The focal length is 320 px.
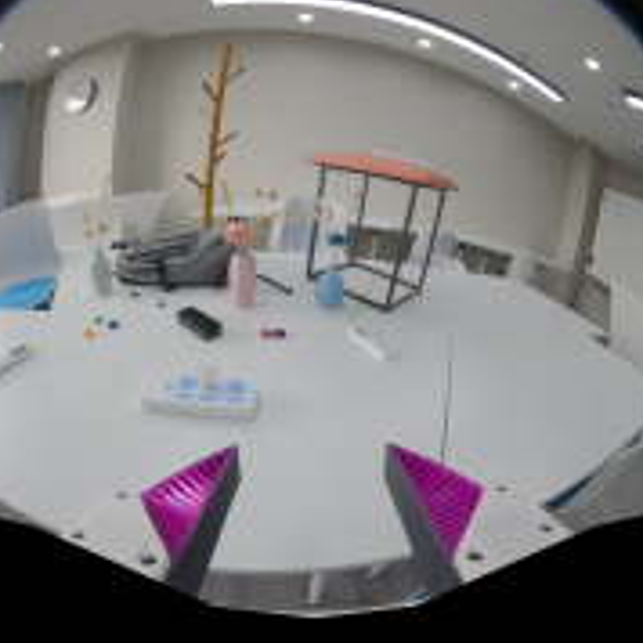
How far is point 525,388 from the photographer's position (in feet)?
2.326

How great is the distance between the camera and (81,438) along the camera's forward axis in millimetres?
389

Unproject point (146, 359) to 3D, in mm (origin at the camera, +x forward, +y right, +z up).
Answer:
(618, -386, -81)

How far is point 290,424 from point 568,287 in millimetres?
4794

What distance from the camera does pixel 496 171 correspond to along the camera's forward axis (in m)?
3.016

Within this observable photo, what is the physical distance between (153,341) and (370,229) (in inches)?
108.68

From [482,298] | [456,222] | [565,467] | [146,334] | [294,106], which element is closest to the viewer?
[565,467]

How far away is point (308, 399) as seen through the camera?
0.593 m

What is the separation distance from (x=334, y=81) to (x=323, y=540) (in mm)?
3403

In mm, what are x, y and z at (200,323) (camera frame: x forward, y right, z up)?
(738, -296, -3)

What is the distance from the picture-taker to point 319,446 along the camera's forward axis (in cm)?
49.2

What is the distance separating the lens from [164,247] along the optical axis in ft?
3.142

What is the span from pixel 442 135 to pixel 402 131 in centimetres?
47.2

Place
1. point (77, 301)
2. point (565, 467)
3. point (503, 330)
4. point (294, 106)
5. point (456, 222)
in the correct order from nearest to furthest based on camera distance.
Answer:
point (565, 467)
point (77, 301)
point (503, 330)
point (294, 106)
point (456, 222)

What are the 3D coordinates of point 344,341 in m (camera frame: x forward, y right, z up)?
(0.813, 0.061, -0.051)

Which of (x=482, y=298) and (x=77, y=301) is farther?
(x=482, y=298)

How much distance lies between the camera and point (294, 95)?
248.9cm

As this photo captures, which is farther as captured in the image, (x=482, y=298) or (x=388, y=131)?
(x=388, y=131)

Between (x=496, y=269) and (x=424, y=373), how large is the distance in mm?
3608

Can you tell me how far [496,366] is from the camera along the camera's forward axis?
79.6 cm

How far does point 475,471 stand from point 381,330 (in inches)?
19.75

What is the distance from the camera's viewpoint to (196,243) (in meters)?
1.005

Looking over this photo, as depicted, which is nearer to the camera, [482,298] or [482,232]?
[482,298]
